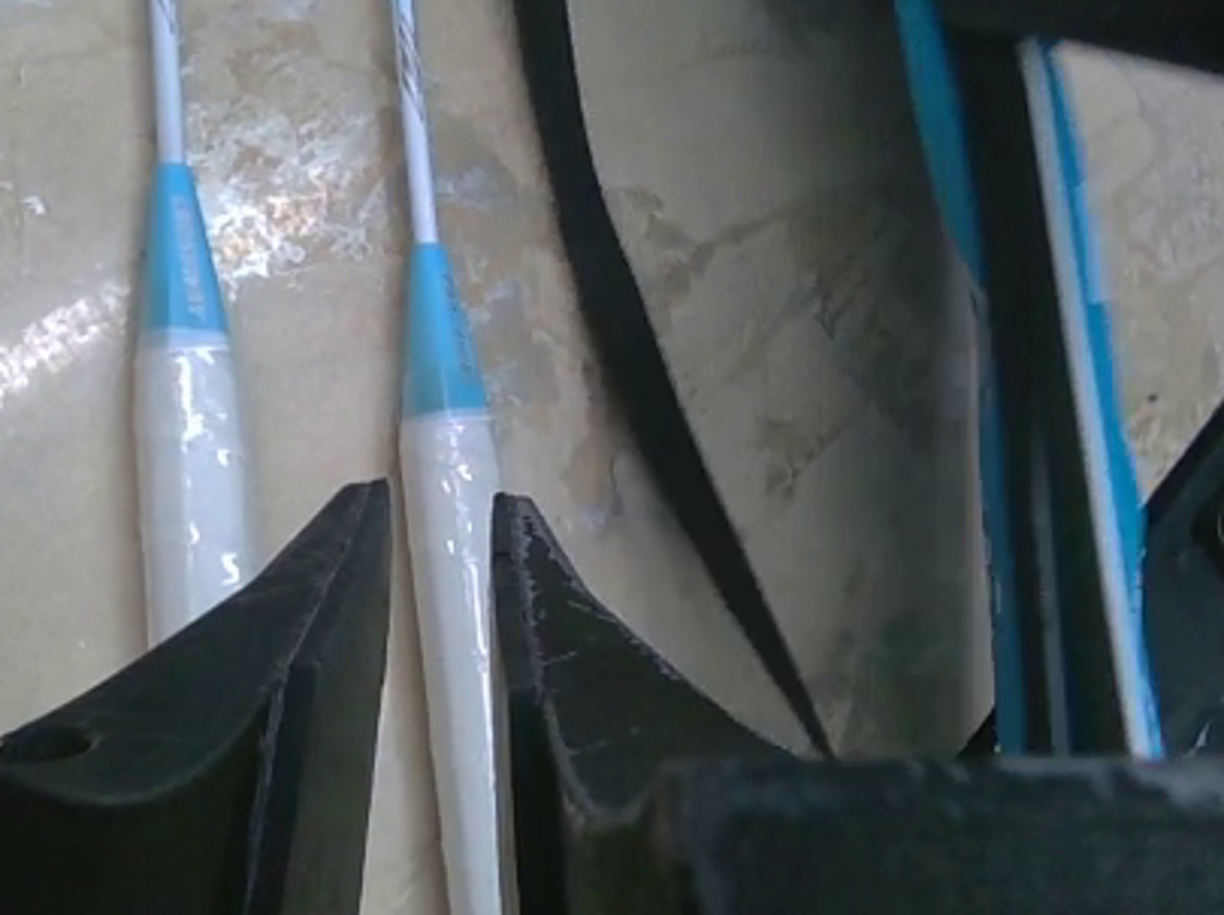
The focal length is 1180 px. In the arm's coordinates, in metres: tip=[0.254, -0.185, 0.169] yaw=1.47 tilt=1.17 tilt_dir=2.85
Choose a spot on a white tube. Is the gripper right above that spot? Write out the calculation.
White tube: at (197, 520)
Going straight down, the gripper lands at: (194, 588)
Gap right in the picture ≈ -0.004 m
Gap up in the picture ≈ 0.014 m
Picture right, in the arm's axes = (cos(yaw), sin(yaw)) = (cos(1.47), sin(1.47)) = (0.101, 0.995)
Picture up, in the arm's axes = (-sin(yaw), cos(yaw)) = (-0.995, 0.101)
Move = gap right × picture right + gap up × picture up = -0.004 × (0.101, 0.995) + 0.014 × (-0.995, 0.101) = (-0.014, -0.003) m
Target = tip + move = (0.254, -0.185) + (-0.014, -0.003) = (0.240, -0.188) m
Length of the move = √((-0.014)² + (-0.003)²) = 0.014 m
Lined up (within 0.02 m)? 0.014 < 0.02, so yes
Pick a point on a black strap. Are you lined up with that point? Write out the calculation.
Black strap: at (621, 333)
Going straight down, the gripper lands at: (194, 588)
Gap right in the picture ≈ 0.122 m
Gap up in the picture ≈ 0.080 m
Picture right, in the arm's axes = (cos(yaw), sin(yaw)) = (cos(1.47), sin(1.47)) = (0.101, 0.995)
Picture up, in the arm's axes = (-sin(yaw), cos(yaw)) = (-0.995, 0.101)
Move = gap right × picture right + gap up × picture up = 0.122 × (0.101, 0.995) + 0.080 × (-0.995, 0.101) = (-0.067, 0.129) m
Target = tip + move = (0.254, -0.185) + (-0.067, 0.129) = (0.187, -0.056) m
Length of the move = √((-0.067)² + 0.129²) = 0.145 m
Lined up (within 0.02 m)? 0.145 ≥ 0.02, so no
